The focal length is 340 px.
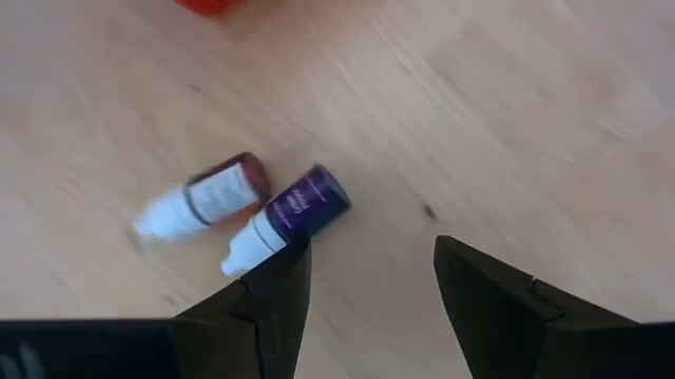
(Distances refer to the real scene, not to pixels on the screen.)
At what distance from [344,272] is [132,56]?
12.1cm

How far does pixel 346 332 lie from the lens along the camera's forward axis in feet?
0.41

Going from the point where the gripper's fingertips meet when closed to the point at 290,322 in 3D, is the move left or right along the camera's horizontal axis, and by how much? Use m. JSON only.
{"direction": "left", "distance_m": 0.022}

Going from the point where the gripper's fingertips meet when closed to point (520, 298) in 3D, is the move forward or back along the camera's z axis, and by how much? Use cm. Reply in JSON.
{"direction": "back", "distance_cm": 4.5}

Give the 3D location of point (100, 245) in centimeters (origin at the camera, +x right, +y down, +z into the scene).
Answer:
(-9.7, 2.2, 13.7)

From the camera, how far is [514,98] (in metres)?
0.12

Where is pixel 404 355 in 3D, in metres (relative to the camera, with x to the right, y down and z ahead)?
(0.024, 0.059, 0.123)

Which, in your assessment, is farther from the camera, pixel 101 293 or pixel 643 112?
pixel 101 293

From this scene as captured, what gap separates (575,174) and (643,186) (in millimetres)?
22

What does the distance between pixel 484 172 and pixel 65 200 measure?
166 mm

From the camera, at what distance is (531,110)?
0.12 metres

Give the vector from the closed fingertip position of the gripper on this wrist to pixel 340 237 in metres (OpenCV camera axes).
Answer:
(-0.010, -0.002, 0.017)

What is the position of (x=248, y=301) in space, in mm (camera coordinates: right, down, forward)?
(-17, 21, 64)

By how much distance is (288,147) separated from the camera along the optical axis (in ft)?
0.42

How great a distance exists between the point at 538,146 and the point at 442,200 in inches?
1.50

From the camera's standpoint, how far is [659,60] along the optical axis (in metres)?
0.12

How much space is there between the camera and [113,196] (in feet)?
0.45

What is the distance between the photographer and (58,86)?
0.460 feet

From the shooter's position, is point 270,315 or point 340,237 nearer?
point 270,315

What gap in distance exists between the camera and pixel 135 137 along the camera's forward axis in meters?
0.14

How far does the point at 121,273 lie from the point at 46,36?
10.4 cm

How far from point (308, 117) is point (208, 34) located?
5.3 centimetres

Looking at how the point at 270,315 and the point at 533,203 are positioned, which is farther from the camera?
the point at 533,203

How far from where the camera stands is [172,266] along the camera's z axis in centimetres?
13.4

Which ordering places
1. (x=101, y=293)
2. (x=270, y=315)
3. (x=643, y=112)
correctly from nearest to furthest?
1. (x=270, y=315)
2. (x=643, y=112)
3. (x=101, y=293)

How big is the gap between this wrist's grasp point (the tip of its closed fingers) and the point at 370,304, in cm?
2.8

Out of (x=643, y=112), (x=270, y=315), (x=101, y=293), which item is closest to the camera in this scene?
(x=270, y=315)
